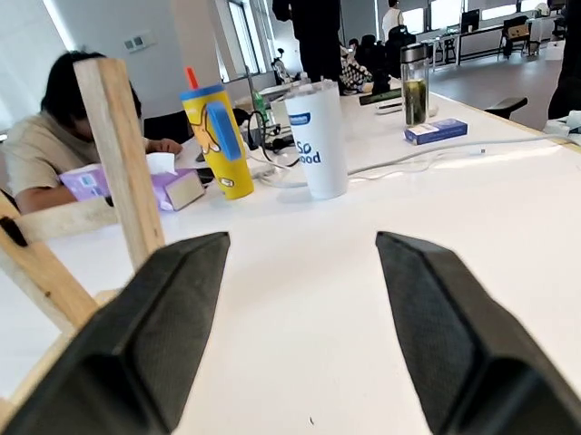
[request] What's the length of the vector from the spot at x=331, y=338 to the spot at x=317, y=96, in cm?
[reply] 32.6 cm or so.
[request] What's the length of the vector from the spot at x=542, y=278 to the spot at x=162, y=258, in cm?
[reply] 30.1 cm or so.
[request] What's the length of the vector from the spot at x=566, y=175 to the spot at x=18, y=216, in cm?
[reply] 61.7 cm or so.
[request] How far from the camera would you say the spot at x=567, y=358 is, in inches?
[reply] 7.0 in.
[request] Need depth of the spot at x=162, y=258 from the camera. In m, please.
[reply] 0.070 m from the camera.
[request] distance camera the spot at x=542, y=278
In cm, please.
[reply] Approximately 23.7 cm.
